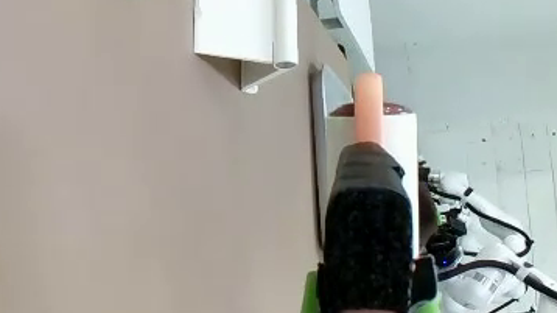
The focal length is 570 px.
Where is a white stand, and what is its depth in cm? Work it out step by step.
Location: (243, 10)
Endpoints: (195, 28), (296, 28)
Span in the image = 296 − 195 = 101 px
Actual span ≈ 10.6 cm
Distance from the camera = focal length × actual span / span in the image = 570 × 10.6 / 101 = 59.8 cm
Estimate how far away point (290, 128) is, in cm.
85.4
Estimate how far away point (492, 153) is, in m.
4.01
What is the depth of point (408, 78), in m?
4.32
